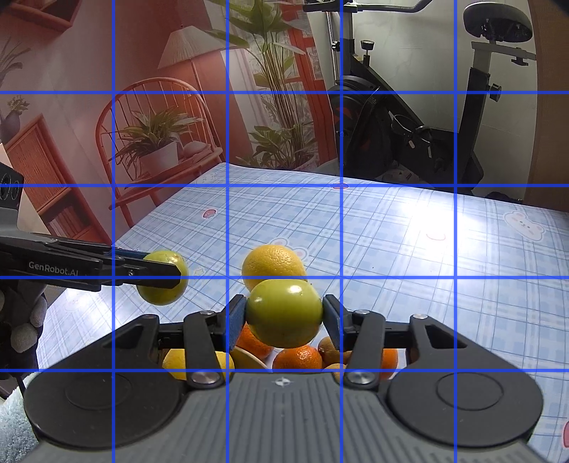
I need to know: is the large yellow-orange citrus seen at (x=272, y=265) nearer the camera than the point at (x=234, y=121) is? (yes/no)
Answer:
Yes.
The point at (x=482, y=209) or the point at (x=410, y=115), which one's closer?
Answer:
The point at (x=482, y=209).
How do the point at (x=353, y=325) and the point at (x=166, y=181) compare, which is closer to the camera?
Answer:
The point at (x=353, y=325).
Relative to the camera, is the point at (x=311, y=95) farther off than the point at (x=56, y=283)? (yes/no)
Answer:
Yes.
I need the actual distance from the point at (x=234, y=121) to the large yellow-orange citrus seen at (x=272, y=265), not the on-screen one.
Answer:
About 80 cm.
